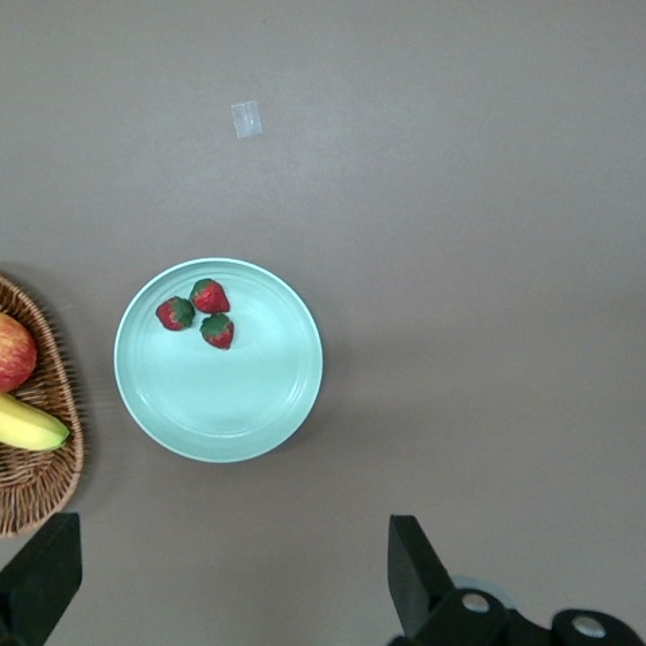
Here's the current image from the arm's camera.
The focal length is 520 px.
which one is shorter in length in real life, the strawberry near x=209, y=299 or the plain mint-green plate near x=216, y=404?
Answer: The strawberry
in the image, relative to the wicker basket near x=32, y=485, is the plain mint-green plate near x=216, y=404 left or right?
Answer: Right
To drag the strawberry near x=209, y=299 across to the plain mint-green plate near x=216, y=404, does it go up or down in the image?
Answer: Down
Which side of the strawberry near x=209, y=299 is the wicker basket near x=32, y=485 on in the image, left or right?
Answer: Left
In the image, to move the strawberry near x=209, y=299 to the wicker basket near x=32, y=485, is the direction down or up?
Answer: Down
